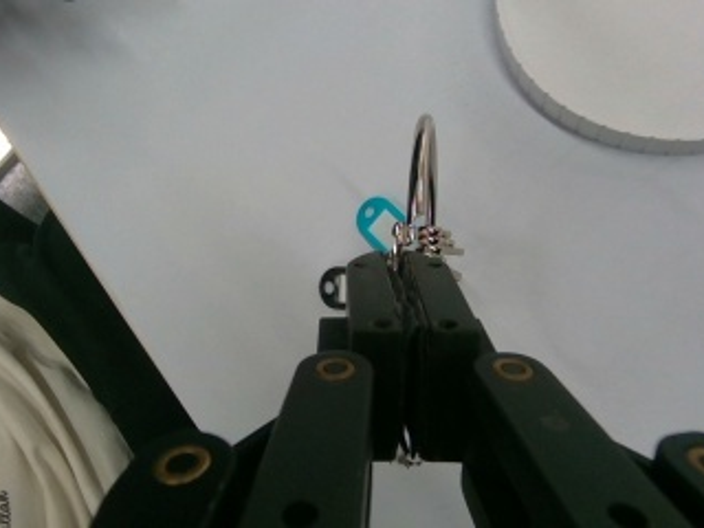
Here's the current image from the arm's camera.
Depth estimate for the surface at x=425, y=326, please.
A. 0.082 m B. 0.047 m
A
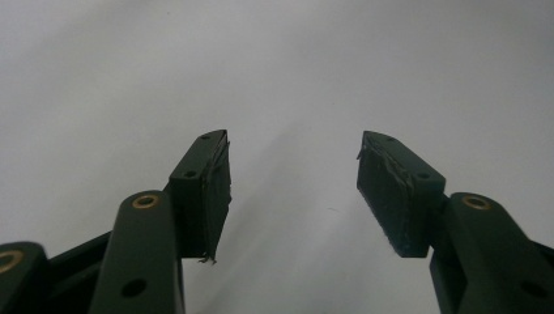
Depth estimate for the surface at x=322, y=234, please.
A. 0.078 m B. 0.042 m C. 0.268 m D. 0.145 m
D
